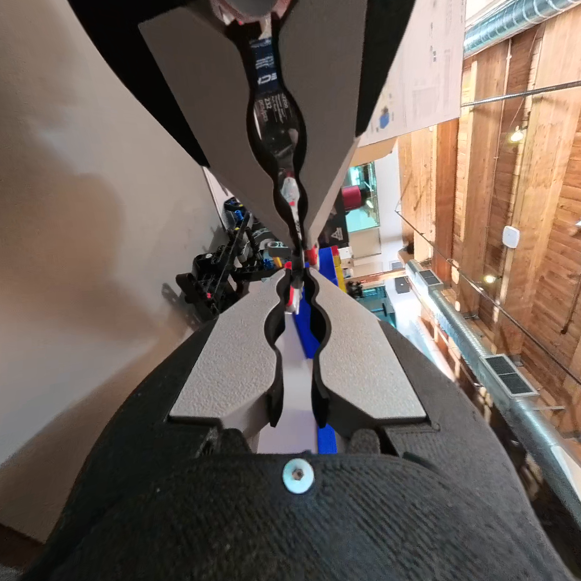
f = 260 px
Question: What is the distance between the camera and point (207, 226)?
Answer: 240 mm

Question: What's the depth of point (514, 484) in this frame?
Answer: 50 mm

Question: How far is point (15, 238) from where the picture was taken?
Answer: 93 mm

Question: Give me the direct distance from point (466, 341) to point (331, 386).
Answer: 4953 mm

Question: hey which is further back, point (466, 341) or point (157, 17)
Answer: point (466, 341)

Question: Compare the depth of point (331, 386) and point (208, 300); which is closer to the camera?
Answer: point (331, 386)

